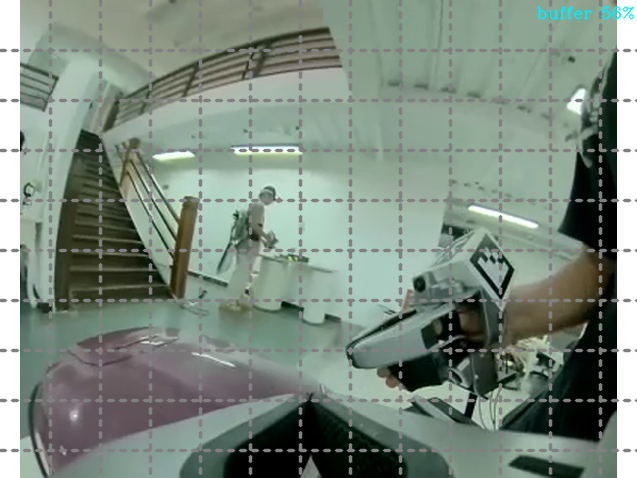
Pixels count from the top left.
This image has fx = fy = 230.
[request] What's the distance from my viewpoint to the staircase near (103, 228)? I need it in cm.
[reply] 231cm.
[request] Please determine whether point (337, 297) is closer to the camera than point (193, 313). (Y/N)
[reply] N.
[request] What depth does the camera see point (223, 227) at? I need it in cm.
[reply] 393cm.
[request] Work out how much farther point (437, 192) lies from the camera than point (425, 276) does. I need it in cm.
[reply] 280cm.
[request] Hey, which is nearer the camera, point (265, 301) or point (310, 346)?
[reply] Point (310, 346).
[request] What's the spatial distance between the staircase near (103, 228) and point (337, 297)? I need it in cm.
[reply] 340cm.
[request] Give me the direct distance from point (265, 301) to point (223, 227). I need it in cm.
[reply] 175cm.
